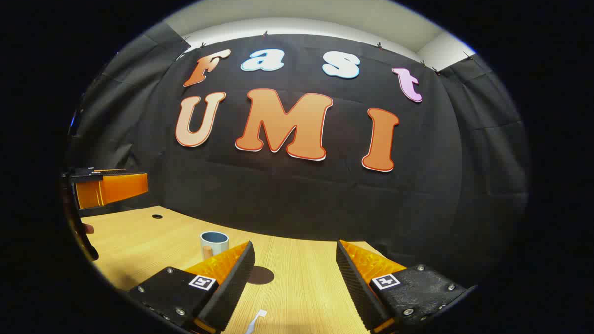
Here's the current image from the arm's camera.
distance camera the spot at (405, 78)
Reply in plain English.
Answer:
The depth is 55.7 centimetres.
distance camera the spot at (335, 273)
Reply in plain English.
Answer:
The depth is 32.3 centimetres.
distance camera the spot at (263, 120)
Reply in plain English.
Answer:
The depth is 59.8 centimetres.
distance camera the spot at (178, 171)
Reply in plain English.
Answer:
The depth is 61.7 centimetres.
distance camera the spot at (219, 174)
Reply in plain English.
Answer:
The depth is 60.7 centimetres.
